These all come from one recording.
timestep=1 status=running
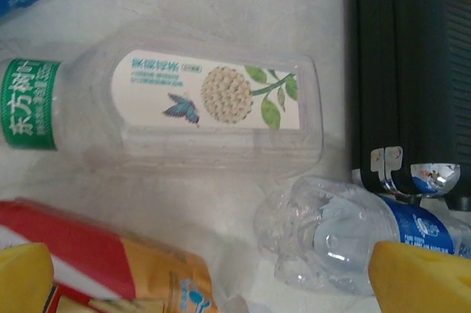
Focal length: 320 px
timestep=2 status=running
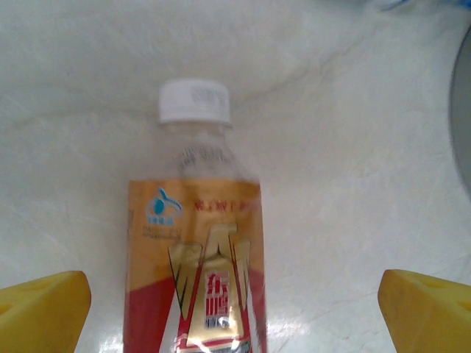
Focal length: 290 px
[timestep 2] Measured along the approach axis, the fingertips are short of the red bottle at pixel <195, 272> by 0.9 centimeters.
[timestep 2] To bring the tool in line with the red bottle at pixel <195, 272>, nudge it left.
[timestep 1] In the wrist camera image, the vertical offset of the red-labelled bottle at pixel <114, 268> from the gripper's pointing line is 1.8 centimeters down.
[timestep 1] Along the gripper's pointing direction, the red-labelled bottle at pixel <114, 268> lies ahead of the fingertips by 1.3 centimeters.
